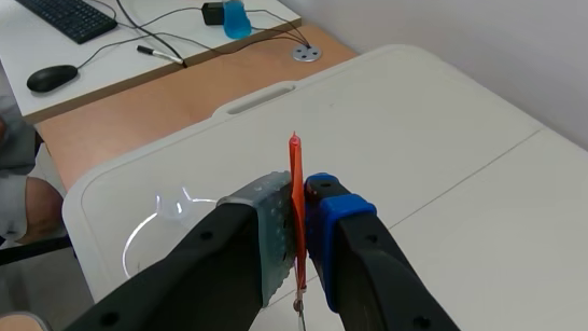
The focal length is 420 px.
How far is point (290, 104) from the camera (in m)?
0.575
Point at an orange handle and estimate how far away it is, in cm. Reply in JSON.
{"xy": [298, 206], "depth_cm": 12.1}
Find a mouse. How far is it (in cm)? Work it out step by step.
Location: (51, 79)
Edge pixels: (29, 88), (73, 66)
Apparent size = √((73 − 29)² + (88 − 66)²) = 49 px
Actual size ≈ 10.1 cm
Depth = focal length × actual size ÷ apparent size = 420 × 10.1 ÷ 49 = 86.6 cm
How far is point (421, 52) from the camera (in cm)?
66.0
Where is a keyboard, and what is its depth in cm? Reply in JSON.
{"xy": [63, 11], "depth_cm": 111.7}
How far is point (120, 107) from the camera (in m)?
0.899
